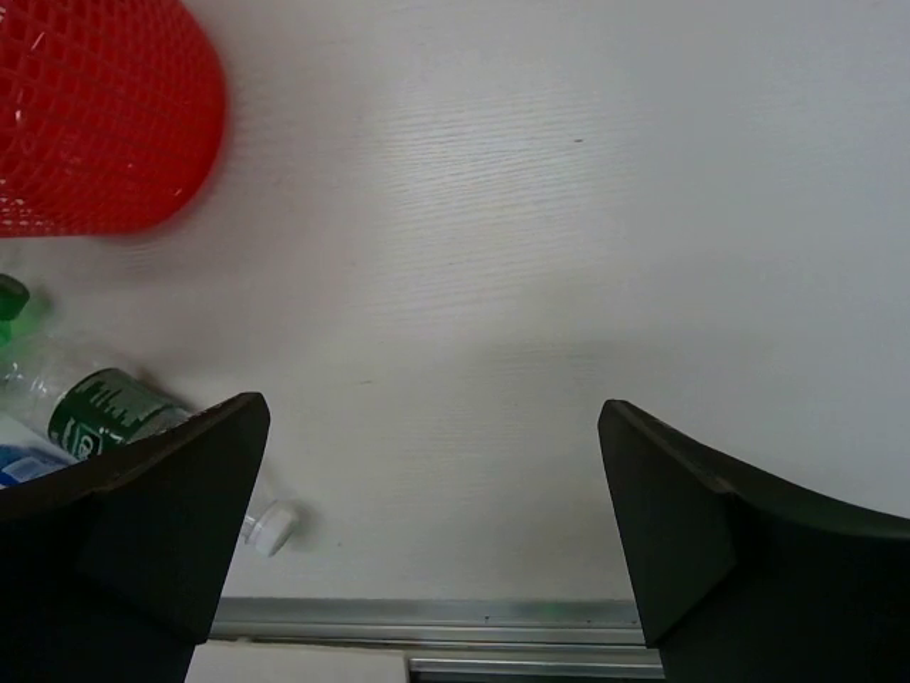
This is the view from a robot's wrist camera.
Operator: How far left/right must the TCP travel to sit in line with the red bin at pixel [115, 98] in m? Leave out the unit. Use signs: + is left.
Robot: +0.168
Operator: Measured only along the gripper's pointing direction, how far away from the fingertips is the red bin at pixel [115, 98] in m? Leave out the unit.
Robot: 0.193
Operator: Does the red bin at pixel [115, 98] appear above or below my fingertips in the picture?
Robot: above
